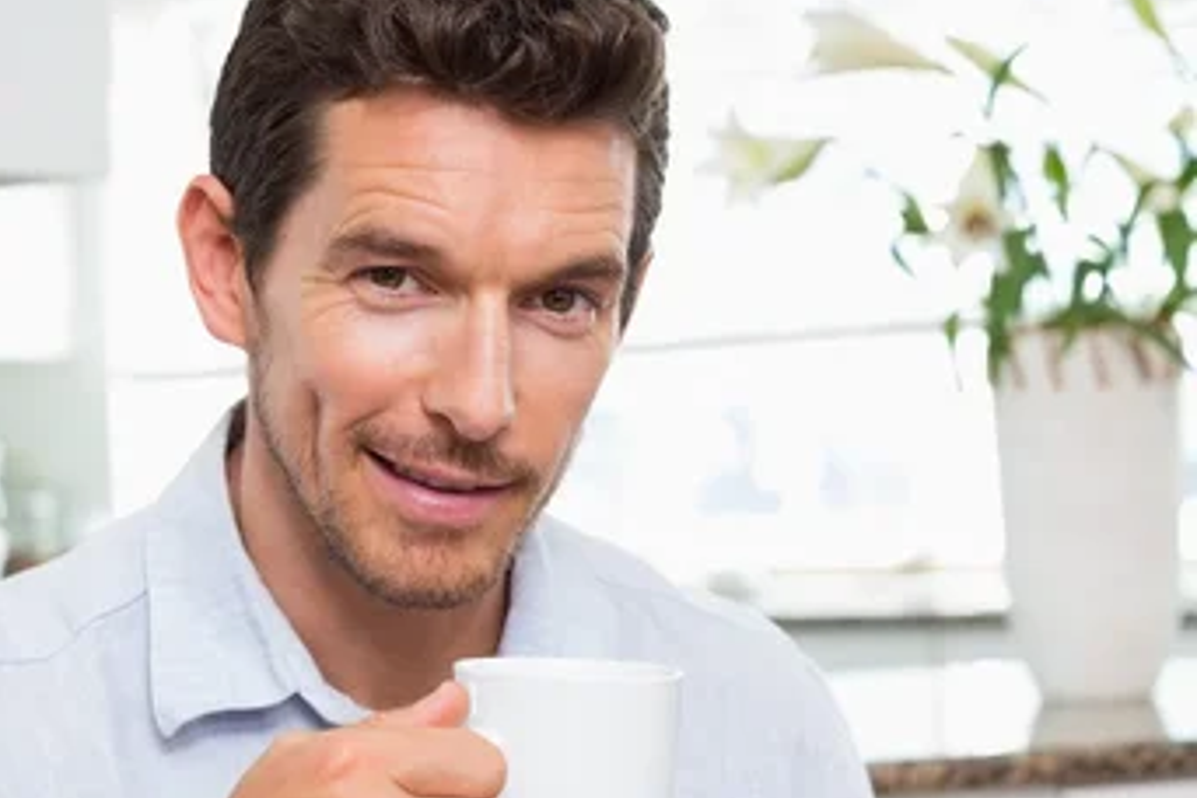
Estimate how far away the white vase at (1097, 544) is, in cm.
252.5
